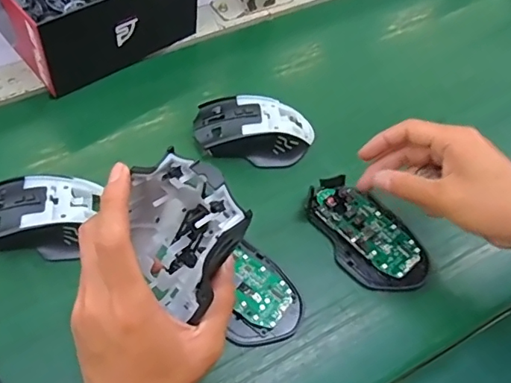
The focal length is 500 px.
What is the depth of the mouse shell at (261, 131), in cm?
47.9
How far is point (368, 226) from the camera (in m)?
0.424
